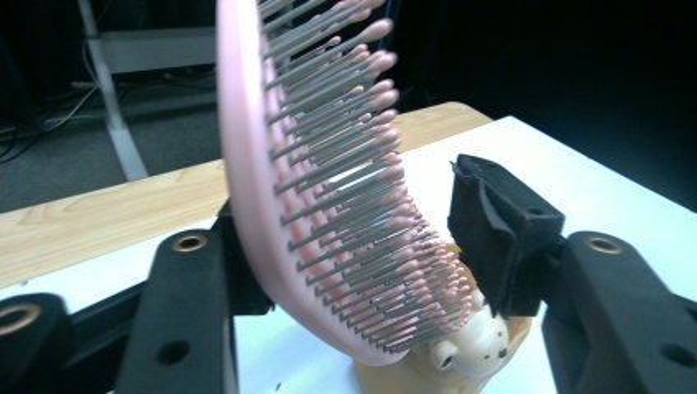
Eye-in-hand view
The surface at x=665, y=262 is 0.0 cm above the work surface.
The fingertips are 14.8 cm off the work surface.
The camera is 21.8 cm above the work surface.
